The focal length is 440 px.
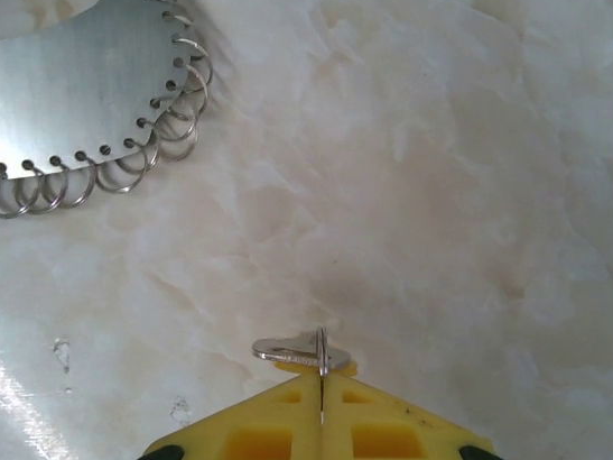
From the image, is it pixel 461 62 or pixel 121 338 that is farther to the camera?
pixel 461 62

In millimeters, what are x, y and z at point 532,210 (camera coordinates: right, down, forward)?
(109, -9, 208)

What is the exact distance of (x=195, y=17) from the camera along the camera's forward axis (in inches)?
7.81

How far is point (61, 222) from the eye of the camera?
0.180m

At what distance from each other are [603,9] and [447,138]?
0.120 m

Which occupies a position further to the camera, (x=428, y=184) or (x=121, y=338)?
(x=428, y=184)

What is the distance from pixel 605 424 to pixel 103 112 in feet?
0.872

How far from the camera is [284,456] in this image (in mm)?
72

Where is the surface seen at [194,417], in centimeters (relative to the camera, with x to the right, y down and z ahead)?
(-4.5, 7.5, 17.7)

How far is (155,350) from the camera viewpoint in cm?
17.8

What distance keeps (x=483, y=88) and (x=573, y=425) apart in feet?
0.540

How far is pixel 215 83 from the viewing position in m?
0.196

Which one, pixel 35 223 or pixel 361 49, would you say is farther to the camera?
pixel 361 49

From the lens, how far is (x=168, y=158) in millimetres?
189

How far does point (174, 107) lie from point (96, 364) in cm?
11.0

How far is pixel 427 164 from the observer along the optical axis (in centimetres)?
20.4

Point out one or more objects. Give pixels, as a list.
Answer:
- key (296, 350)

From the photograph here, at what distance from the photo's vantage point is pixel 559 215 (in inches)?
8.24
